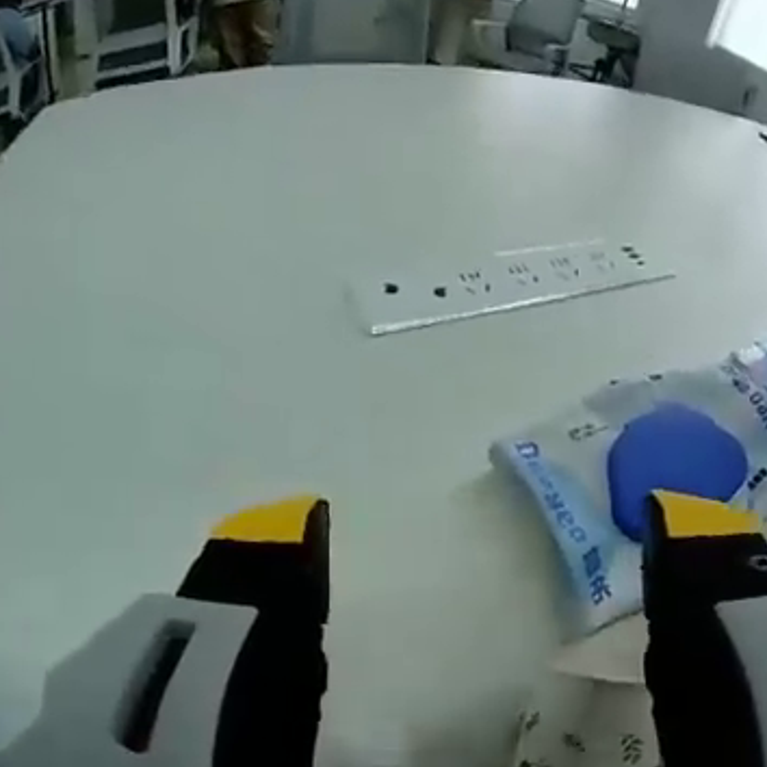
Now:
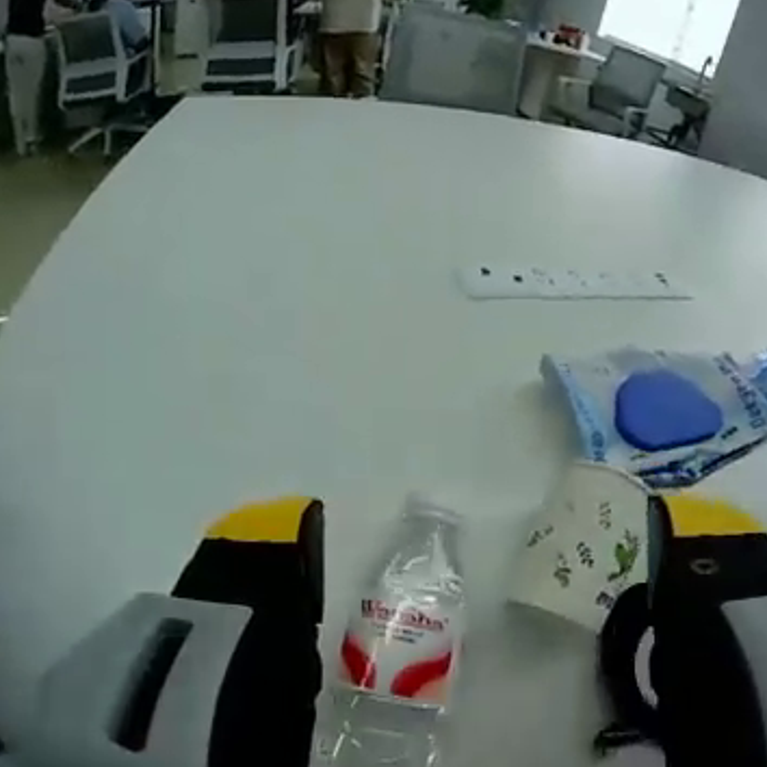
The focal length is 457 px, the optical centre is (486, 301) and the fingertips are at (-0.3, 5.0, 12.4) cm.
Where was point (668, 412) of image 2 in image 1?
[677, 464]
